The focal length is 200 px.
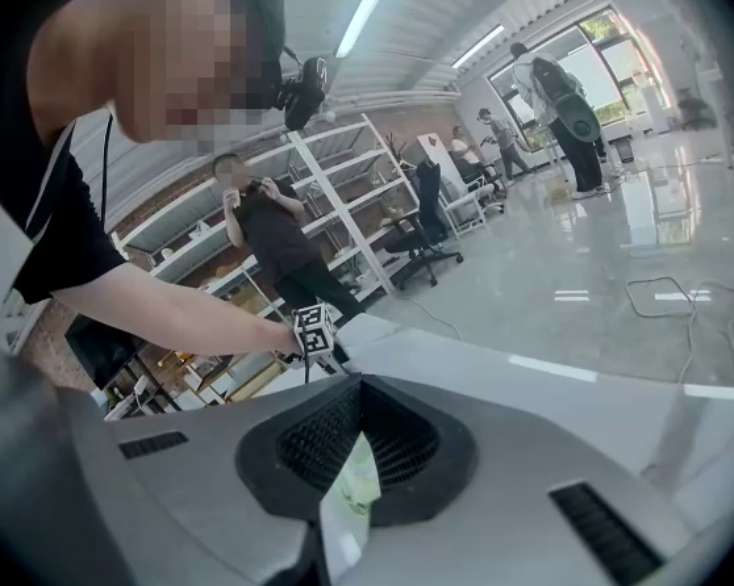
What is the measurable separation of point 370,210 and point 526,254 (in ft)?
6.86

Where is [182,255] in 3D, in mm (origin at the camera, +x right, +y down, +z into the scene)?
(-1538, -288, 1268)

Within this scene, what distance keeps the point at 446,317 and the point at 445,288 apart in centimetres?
38.4

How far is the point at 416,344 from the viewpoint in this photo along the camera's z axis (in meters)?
0.46

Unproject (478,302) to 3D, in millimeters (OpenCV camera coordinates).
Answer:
(690, 68, 1143)

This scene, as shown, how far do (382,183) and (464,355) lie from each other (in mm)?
2452

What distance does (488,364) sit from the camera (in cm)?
30.0

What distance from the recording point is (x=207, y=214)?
5.707ft

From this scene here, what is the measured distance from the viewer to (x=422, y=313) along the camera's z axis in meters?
1.41

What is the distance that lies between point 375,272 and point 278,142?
86.53 inches

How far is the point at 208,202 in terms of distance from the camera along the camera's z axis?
1560mm

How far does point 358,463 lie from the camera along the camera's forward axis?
0.883 ft

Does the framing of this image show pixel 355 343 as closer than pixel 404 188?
Yes

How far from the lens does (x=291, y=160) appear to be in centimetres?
189.6

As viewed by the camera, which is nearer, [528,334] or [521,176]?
[528,334]

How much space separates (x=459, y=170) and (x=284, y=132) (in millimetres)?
2794

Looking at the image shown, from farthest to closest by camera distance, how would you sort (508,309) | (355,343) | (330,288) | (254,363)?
(254,363)
(330,288)
(508,309)
(355,343)

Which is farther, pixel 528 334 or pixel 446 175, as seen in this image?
pixel 446 175

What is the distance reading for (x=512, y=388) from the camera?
0.785 ft

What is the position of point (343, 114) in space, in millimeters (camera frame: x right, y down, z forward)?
(-366, -2857, 2475)

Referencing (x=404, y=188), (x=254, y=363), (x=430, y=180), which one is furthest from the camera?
(x=404, y=188)

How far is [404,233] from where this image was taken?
207.5 centimetres

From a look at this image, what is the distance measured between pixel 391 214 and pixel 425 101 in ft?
10.57
